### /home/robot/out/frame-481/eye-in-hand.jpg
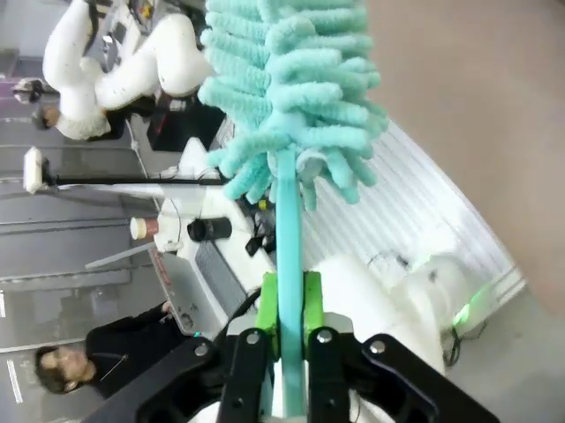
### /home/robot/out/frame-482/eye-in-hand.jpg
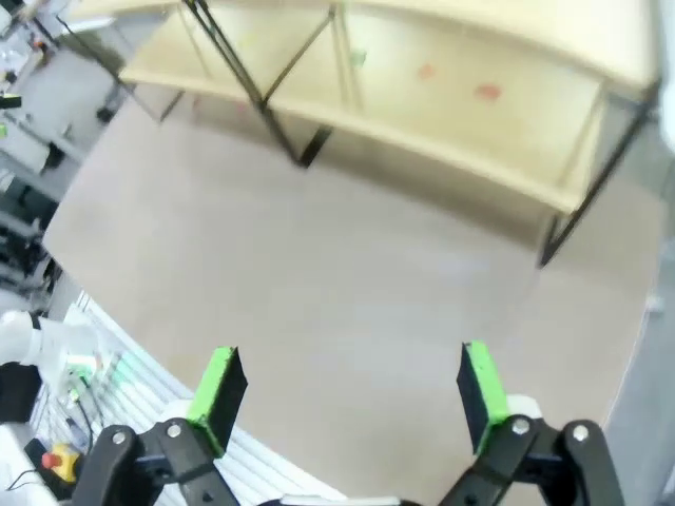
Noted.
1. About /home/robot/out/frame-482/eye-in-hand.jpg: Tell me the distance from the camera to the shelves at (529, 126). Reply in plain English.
It's roughly 359 mm from the lens.
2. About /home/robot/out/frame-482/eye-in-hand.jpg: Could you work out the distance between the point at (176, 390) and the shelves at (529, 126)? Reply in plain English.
~756 mm
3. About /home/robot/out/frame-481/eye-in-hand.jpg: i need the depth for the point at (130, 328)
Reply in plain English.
Roughly 1475 mm.
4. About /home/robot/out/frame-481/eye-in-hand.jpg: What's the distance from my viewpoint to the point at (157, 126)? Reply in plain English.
2232 mm or so.
